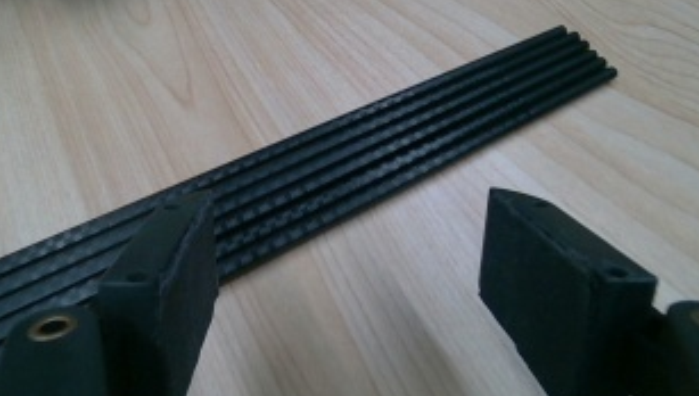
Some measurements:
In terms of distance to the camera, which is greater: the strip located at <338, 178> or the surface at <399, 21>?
The surface at <399, 21> sits farther back.

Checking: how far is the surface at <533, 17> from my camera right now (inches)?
Approximately 7.4 in.

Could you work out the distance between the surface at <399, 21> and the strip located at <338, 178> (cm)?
About 7.7 cm apart.

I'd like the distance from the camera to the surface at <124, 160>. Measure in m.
I'd estimate 0.149 m.

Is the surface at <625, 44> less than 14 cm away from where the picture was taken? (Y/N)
N

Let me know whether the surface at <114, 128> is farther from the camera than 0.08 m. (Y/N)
Y

